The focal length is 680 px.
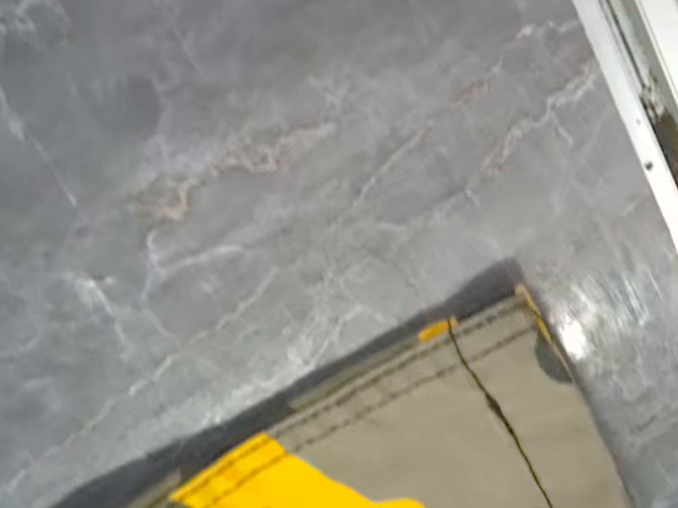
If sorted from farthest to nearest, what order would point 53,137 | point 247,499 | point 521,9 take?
1. point 247,499
2. point 53,137
3. point 521,9

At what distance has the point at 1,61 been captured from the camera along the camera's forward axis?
0.163m

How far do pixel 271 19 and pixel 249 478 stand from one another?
0.109 metres

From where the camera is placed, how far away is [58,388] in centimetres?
19.0

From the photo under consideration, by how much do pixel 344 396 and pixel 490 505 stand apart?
4.9 cm

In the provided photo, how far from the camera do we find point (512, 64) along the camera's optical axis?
0.486 ft

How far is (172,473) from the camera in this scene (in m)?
0.196

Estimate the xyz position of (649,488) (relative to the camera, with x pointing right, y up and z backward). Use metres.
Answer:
(0.089, -0.063, -0.183)

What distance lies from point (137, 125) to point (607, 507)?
148 mm

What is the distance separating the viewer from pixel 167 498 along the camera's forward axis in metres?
0.196

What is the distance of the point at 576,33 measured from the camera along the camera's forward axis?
0.144 m

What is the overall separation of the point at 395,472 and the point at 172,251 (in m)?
0.077

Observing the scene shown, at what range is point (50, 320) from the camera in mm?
184

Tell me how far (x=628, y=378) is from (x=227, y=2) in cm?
13.2

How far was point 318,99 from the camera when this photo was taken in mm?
157

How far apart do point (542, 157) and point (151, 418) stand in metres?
0.118

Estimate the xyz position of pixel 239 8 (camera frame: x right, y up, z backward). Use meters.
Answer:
(-0.020, 0.050, -0.152)

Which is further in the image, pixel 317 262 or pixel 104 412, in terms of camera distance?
pixel 104 412

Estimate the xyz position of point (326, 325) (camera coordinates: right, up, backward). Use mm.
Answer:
(-1, -16, -176)

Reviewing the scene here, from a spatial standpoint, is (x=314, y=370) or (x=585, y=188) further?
(x=314, y=370)

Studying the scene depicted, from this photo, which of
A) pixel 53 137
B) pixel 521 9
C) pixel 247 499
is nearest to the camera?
pixel 521 9

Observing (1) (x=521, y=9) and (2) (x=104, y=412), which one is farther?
(2) (x=104, y=412)

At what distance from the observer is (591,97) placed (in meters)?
0.149
